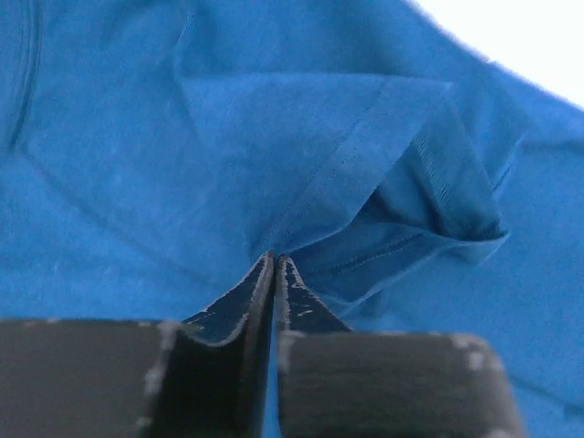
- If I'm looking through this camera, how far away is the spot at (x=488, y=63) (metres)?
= 0.184
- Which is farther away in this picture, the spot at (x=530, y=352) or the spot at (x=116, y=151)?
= spot at (x=530, y=352)
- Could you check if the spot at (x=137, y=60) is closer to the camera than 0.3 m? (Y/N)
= Y.
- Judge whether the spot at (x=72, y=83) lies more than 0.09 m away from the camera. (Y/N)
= Y.
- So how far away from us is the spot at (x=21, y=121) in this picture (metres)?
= 0.165
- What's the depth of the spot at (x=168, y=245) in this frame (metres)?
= 0.186
